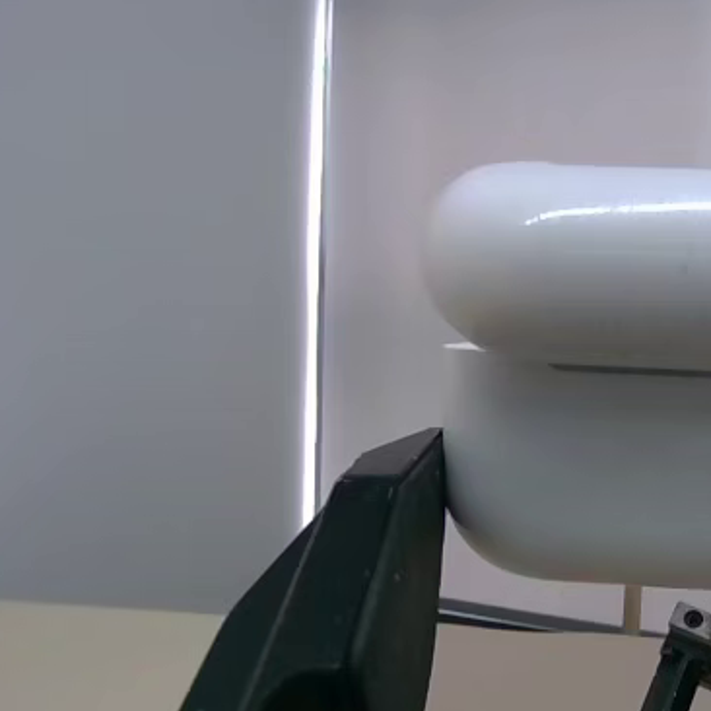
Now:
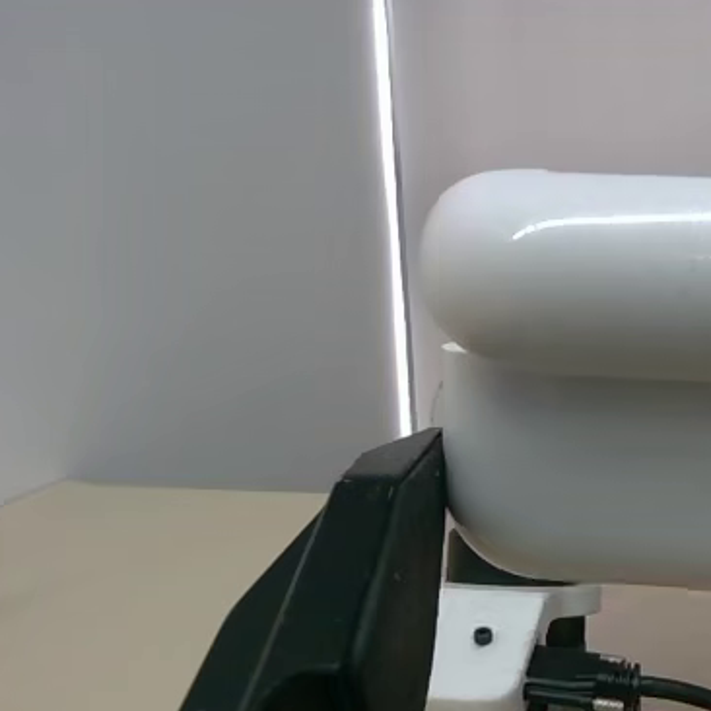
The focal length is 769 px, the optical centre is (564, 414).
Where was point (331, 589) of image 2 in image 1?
on the gripper
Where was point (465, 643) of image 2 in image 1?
out of view
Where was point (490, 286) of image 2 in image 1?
moved
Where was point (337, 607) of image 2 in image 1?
on the gripper
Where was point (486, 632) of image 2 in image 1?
out of view
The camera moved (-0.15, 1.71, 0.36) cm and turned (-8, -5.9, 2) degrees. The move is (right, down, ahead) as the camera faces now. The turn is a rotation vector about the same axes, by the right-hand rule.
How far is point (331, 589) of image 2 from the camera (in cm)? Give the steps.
In image 1: it moves with the camera, so can't triangulate
Depth ≈ 6.5 cm
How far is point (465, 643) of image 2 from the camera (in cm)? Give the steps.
In image 1: out of view, so can't triangulate
Depth ≈ 21.2 cm
